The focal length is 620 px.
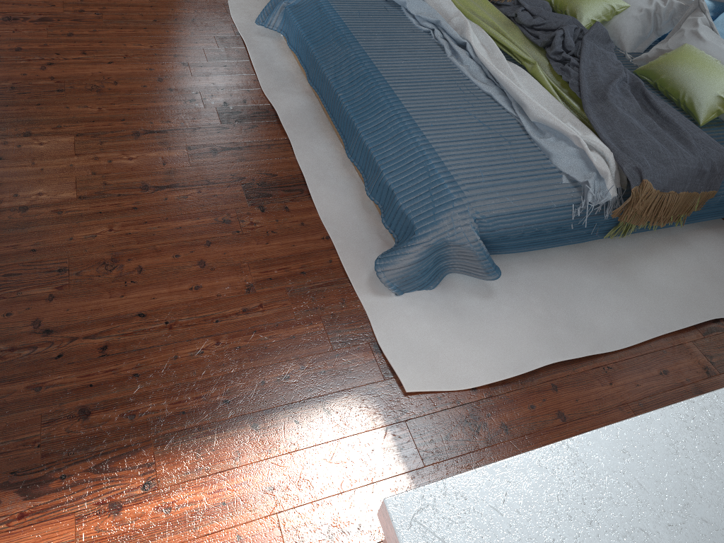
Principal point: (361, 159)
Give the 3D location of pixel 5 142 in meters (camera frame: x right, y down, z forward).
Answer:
(-1.36, -0.07, 2.35)

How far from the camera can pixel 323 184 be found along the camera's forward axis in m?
2.46

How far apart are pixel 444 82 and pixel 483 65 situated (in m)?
0.24

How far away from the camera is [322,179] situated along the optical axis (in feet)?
8.16

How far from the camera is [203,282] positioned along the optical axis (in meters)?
2.00

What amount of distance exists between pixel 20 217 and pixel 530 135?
189 centimetres

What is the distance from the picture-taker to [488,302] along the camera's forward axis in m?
2.12

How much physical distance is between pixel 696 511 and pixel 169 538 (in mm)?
1158

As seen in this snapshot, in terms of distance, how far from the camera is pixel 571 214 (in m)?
2.25

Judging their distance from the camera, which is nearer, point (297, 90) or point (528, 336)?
point (528, 336)

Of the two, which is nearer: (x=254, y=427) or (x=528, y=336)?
(x=254, y=427)

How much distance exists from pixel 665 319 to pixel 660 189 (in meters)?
0.46

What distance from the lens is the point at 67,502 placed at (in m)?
1.43

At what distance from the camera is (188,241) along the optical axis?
2.13 m

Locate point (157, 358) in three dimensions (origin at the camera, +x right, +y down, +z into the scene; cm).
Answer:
(-58, 57, 176)

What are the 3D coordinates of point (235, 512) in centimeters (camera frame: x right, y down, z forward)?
(-30, 85, 148)

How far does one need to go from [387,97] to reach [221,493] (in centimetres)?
155

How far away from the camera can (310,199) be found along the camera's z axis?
2.41m

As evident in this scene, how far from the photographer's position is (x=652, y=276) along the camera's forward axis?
7.84ft

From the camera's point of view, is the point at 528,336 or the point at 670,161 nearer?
the point at 528,336

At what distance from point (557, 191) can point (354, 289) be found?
0.82 m

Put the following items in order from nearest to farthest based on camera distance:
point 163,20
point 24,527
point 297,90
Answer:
point 24,527, point 297,90, point 163,20

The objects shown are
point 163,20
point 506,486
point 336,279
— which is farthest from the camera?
point 163,20
